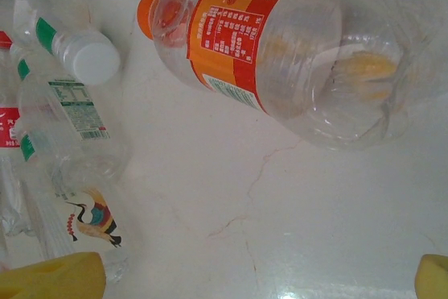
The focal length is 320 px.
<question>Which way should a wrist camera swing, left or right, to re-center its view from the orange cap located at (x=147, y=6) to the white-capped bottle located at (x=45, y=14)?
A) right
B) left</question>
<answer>B</answer>
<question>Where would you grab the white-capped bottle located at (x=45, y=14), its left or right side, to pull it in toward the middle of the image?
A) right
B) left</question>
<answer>A</answer>
